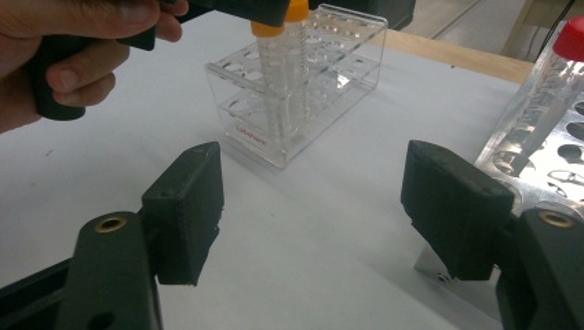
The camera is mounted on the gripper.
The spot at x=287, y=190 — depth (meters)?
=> Roughly 0.241 meters from the viewpoint.
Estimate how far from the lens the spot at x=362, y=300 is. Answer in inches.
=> That's 7.1 inches.
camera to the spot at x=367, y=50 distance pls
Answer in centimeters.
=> I'd say 38.6 centimeters.
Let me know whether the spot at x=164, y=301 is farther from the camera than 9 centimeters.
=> yes
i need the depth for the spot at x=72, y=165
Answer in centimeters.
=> Depth: 27.5 centimeters.
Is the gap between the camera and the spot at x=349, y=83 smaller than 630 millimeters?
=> yes
